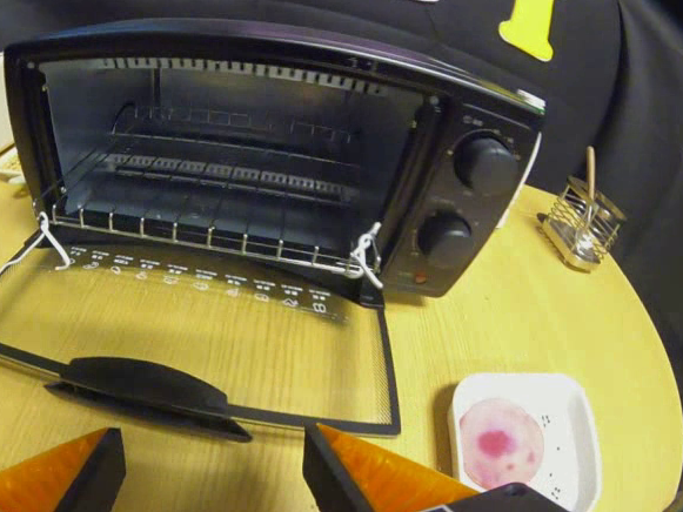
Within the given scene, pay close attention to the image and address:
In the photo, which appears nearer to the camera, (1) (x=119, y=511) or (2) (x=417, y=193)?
(1) (x=119, y=511)

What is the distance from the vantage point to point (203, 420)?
17.8cm

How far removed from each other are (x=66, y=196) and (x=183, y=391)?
196 millimetres

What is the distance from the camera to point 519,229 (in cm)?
51.6

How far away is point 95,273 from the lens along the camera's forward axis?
25.2cm

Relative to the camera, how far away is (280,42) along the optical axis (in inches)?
6.54

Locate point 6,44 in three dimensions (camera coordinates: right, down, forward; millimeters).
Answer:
(-553, -488, 399)

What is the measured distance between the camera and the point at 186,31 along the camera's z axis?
6.19 inches

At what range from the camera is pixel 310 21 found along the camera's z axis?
1.846 ft

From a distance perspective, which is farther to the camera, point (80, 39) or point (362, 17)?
point (362, 17)

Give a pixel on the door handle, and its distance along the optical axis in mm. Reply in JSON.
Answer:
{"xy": [144, 391], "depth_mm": 150}

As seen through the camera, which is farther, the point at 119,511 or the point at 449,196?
the point at 449,196

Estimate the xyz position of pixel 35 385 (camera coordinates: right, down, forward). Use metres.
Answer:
(-0.178, 0.091, 0.165)

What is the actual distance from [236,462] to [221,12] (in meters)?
0.708

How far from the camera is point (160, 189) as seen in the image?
323 millimetres

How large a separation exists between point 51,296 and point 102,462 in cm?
19.3

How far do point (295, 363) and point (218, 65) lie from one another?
8.26 inches

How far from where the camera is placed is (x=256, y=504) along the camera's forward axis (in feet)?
0.516
